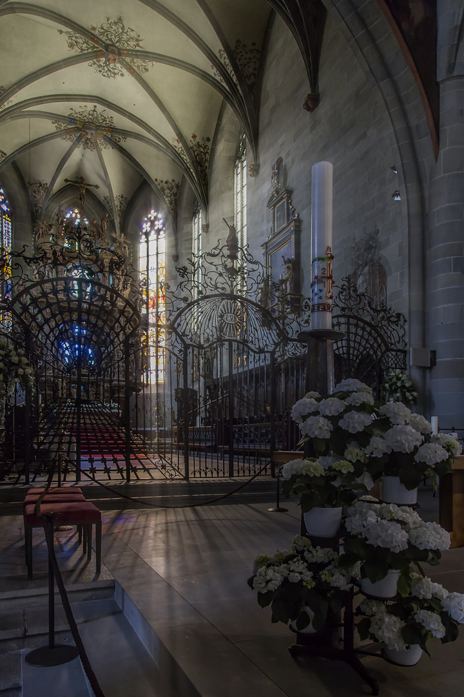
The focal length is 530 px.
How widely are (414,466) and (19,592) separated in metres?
2.47

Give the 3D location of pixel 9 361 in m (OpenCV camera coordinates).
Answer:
(-2.91, 0.17, 7.00)

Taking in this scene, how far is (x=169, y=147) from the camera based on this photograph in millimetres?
18766

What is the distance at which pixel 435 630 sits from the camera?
6.70 feet

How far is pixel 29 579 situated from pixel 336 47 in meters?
11.3

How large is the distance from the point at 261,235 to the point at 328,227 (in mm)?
12172

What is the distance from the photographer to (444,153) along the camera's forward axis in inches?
318

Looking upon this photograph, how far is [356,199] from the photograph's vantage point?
10.2 metres

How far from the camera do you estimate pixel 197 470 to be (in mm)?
9422

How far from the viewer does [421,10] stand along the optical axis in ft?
28.2

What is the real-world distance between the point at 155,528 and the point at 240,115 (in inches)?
500

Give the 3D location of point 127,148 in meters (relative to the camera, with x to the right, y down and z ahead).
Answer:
(-4.10, -7.84, 20.94)

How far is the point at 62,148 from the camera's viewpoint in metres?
21.2

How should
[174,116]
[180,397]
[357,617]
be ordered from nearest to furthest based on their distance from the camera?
1. [357,617]
2. [180,397]
3. [174,116]

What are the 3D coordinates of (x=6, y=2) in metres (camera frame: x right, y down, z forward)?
(-5.48, -8.38, 12.97)

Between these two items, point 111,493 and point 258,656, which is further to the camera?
point 111,493

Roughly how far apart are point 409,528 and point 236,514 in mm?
4185

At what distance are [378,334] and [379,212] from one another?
2463mm

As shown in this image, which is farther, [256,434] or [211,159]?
[211,159]

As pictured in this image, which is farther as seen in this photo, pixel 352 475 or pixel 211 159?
pixel 211 159

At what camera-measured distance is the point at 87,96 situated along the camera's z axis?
17953 mm

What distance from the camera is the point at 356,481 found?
2.21m

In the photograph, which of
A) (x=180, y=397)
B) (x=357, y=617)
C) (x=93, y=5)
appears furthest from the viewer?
(x=93, y=5)
